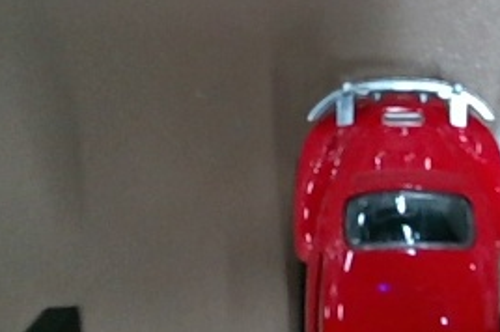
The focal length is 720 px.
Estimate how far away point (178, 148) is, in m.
0.168
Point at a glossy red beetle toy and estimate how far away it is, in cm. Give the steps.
Pixel: (403, 178)
Opposite edges: (305, 296), (499, 296)
Apparent size = 499 − 305 = 194 px
Actual size ≈ 3.9 cm
Distance = focal length × actual size ÷ apparent size = 720 × 3.9 ÷ 194 = 14.5 cm
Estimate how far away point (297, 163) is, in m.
0.169
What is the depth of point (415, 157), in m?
0.146
